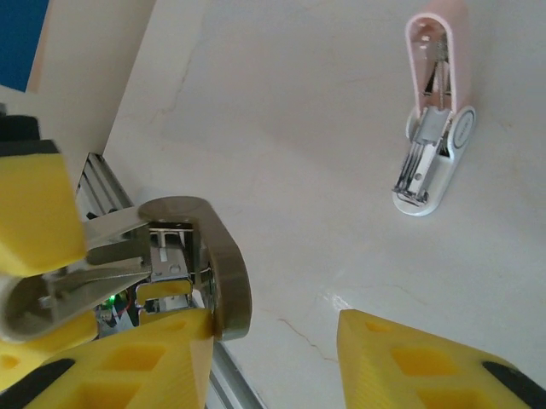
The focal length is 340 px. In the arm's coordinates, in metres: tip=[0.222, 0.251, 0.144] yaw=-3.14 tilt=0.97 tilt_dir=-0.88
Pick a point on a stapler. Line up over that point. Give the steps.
Stapler: at (436, 136)
Where the gripper would land: (276, 324)
Offset right in the picture ≈ 0.015 m
Offset up in the picture ≈ 0.089 m
Picture right, in the arm's axes = (cos(yaw), sin(yaw)) = (cos(-3.14), sin(-3.14)) = (-1.000, -0.002)
Picture up, in the arm's axes = (-sin(yaw), cos(yaw)) = (0.002, -1.000)
Move = offset right × picture right + offset up × picture up = 0.015 × (-1.000, -0.002) + 0.089 × (0.002, -1.000) = (-0.015, -0.089) m
Target = tip + move = (0.222, 0.251) + (-0.015, -0.089) = (0.207, 0.162) m
Length of the move = √((-0.015)² + (-0.089)²) = 0.090 m
Lined up already (within 0.02 m)? 0.090 ≥ 0.02, so no
